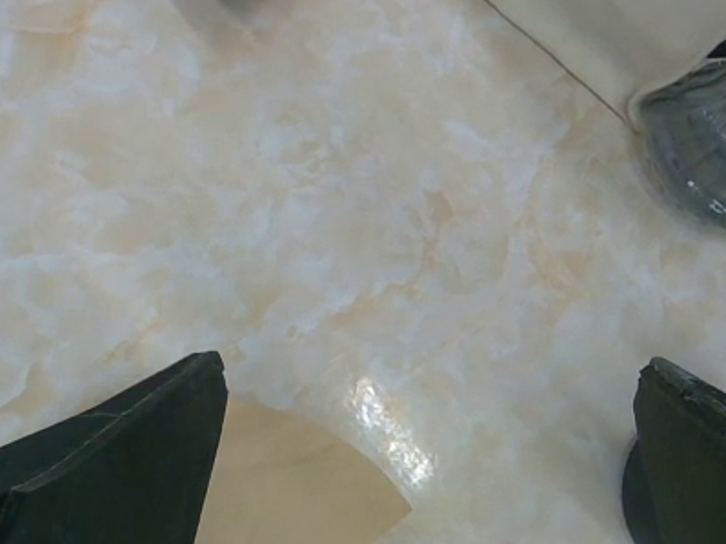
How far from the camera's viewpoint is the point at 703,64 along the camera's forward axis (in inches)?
15.29

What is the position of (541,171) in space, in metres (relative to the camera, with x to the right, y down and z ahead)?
(0.104, -0.058, 0.409)

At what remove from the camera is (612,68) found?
0.43m

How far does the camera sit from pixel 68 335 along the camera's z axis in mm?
309

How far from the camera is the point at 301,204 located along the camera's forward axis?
0.36 meters

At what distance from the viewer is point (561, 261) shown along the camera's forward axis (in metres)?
0.39

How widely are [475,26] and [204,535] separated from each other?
1.062 ft

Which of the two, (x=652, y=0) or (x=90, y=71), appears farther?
(x=652, y=0)

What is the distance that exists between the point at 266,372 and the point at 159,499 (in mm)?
208

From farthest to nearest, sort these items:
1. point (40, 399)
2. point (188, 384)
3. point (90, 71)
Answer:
1. point (90, 71)
2. point (40, 399)
3. point (188, 384)

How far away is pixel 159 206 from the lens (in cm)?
34.0

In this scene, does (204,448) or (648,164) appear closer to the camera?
(204,448)

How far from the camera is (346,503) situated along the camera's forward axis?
0.30 m

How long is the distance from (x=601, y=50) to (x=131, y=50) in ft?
0.89

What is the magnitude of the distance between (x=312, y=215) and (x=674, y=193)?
225 millimetres

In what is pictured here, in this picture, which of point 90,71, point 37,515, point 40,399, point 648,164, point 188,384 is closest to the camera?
point 37,515

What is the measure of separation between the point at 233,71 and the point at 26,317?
0.16m

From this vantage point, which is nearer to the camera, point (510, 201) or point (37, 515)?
point (37, 515)

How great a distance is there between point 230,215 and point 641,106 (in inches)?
10.39

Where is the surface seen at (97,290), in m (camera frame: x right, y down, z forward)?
(-0.115, 0.008, 0.319)

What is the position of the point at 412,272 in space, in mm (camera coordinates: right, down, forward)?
(26, 0, 364)

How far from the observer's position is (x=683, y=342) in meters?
0.40

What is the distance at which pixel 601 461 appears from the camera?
356mm
